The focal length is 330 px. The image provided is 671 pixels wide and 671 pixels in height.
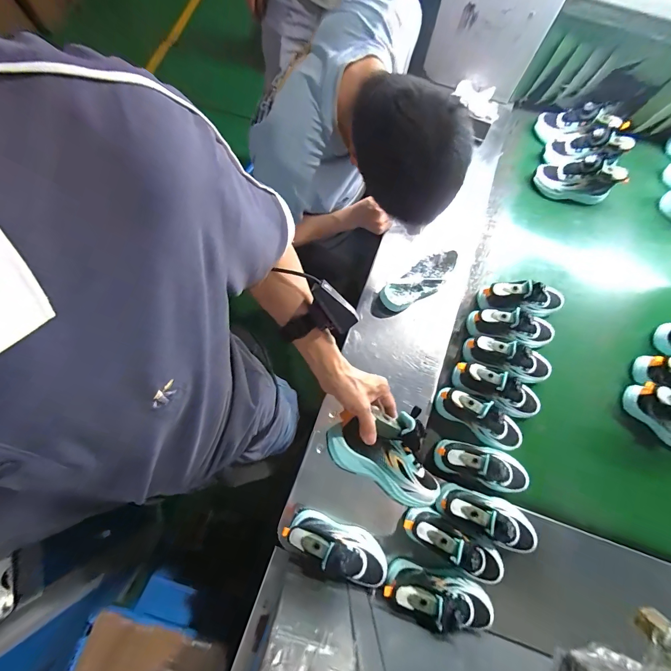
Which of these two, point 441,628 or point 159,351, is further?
point 441,628

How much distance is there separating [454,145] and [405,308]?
38.0cm

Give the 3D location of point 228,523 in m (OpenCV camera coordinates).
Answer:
(-0.445, 0.781, 1.352)

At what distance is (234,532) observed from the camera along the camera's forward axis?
4.382ft

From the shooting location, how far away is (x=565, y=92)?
91.9 cm

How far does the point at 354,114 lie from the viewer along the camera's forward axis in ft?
1.771

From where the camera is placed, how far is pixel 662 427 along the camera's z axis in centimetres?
74.7

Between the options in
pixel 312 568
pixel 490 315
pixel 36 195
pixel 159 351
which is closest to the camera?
pixel 36 195

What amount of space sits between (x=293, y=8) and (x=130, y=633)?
1822 millimetres

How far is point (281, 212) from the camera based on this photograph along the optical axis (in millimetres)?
364

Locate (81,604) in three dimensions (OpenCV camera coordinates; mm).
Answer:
(-744, 786, 952)

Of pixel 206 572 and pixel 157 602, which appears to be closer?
pixel 157 602

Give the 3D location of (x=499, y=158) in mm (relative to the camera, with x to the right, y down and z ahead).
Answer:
(473, -508, 936)

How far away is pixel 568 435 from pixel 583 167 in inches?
27.28

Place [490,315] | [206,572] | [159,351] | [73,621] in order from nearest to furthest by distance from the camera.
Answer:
[159,351] → [490,315] → [73,621] → [206,572]

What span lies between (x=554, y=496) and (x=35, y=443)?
972 mm

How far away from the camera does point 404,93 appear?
0.472 meters

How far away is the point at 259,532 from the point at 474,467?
3.551 feet

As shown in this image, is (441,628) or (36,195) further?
(441,628)

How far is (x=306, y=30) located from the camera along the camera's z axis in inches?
38.52

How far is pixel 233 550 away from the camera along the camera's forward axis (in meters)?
1.290

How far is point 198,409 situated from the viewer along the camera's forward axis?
0.329 metres

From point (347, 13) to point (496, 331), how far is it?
691mm
